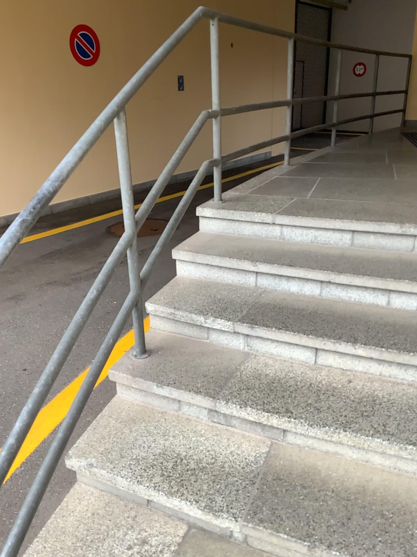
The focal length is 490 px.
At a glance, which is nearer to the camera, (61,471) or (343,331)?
(61,471)

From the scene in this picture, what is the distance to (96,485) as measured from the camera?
1692 mm

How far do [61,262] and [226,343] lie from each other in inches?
113

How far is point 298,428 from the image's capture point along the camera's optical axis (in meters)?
1.61

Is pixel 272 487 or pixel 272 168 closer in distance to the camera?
pixel 272 487

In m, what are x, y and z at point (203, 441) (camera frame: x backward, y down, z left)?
(-1.71, 0.57, 0.02)

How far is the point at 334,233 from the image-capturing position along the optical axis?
2.34m

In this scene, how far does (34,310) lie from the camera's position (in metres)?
3.54

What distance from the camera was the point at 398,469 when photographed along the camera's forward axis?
155cm

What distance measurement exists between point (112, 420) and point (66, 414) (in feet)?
0.93

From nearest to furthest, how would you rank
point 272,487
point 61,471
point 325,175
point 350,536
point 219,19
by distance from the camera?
point 350,536 → point 272,487 → point 61,471 → point 219,19 → point 325,175

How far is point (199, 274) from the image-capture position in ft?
7.70

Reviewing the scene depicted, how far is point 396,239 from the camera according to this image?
225 centimetres

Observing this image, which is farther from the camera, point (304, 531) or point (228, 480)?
point (228, 480)

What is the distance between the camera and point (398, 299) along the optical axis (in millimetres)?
2012

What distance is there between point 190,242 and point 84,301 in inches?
41.4

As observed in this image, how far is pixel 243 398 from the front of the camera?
68.5 inches

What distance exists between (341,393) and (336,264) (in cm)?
64

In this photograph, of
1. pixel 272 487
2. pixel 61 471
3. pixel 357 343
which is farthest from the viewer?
pixel 357 343

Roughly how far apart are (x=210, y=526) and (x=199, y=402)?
1.32ft

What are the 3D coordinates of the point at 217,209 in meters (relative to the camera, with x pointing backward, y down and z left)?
(-2.55, -0.36, -0.05)

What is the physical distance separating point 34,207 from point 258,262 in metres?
1.20

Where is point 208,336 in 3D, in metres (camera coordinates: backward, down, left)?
(-2.08, 0.25, 0.00)
